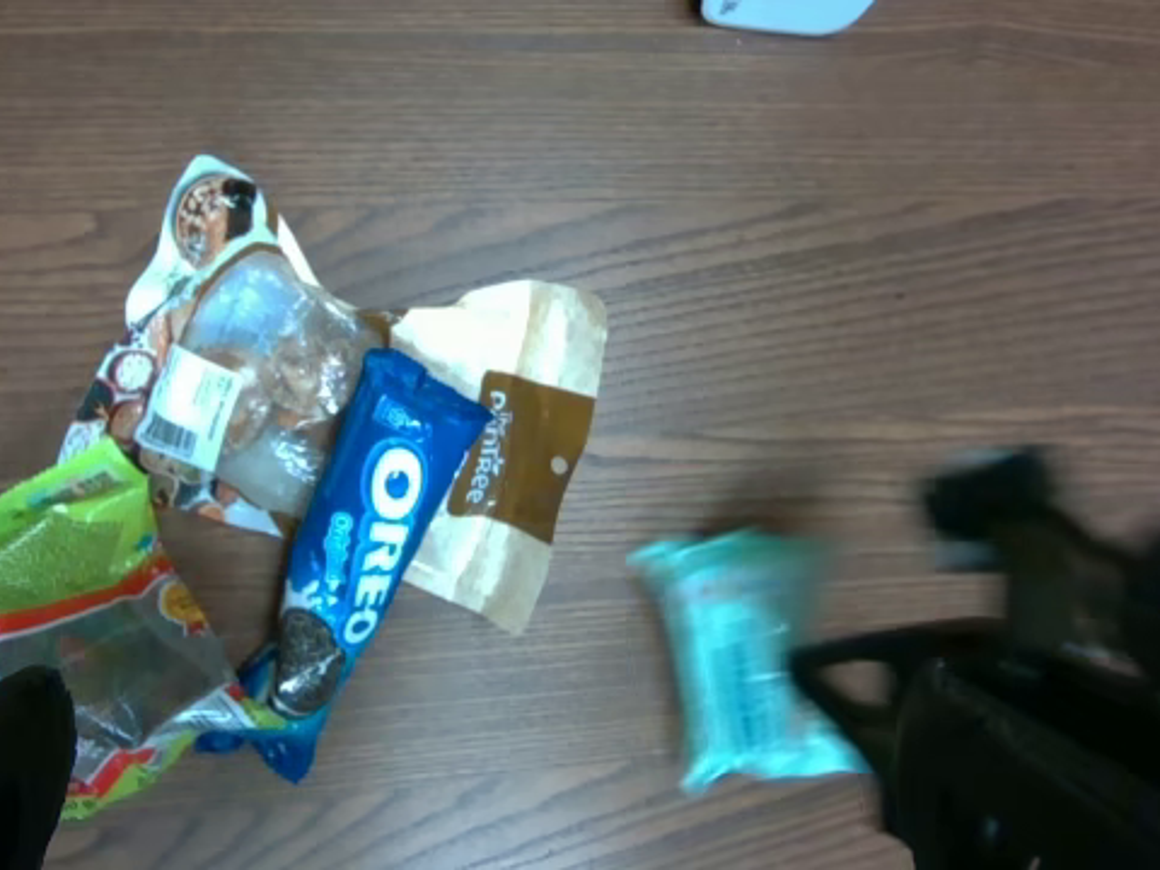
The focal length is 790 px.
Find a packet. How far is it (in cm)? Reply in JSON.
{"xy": [731, 581], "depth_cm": 38.5}
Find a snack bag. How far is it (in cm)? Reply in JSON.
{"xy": [44, 588], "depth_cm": 31.1}
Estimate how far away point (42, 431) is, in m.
0.36
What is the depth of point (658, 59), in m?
0.42
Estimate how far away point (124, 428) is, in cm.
34.2
